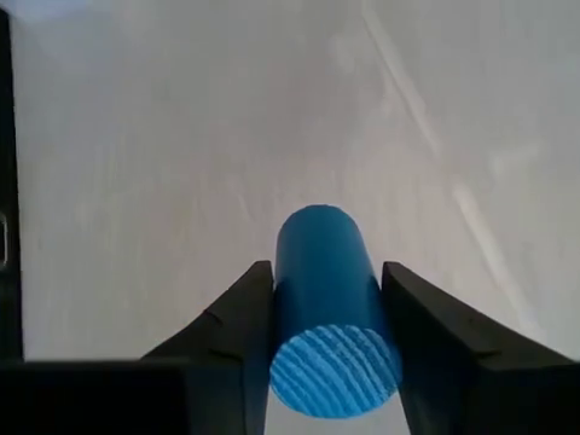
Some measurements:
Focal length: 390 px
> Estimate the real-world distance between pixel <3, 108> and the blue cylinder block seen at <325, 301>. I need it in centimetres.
Around 40.3 centimetres
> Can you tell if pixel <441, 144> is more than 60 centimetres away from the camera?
No
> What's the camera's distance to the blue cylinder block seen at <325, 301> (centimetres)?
Around 8.3 centimetres
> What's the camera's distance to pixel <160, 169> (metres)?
Around 0.302 metres
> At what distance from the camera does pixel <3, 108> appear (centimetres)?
Around 35.5 centimetres
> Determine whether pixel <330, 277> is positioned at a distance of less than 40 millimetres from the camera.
No
